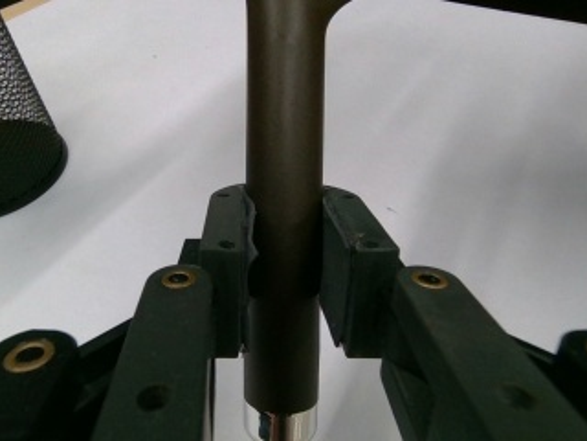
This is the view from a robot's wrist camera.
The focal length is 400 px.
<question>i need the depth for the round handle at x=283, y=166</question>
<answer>Looks like 0.083 metres.</answer>
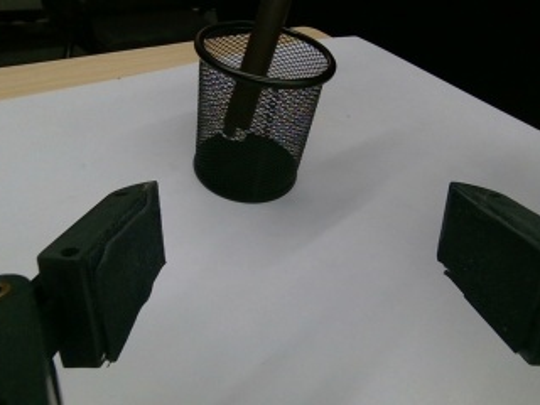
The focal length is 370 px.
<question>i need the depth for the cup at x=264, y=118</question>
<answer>Looks like 0.223 metres.</answer>
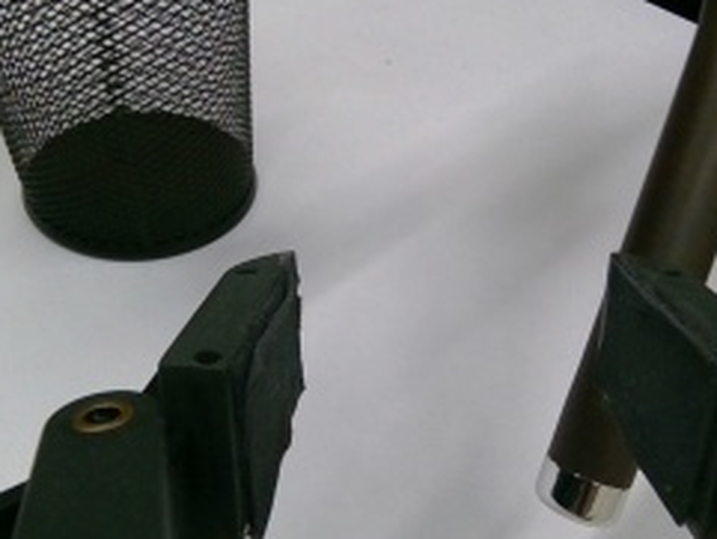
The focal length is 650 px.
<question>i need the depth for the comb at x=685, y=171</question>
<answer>Looks like 0.128 metres.</answer>
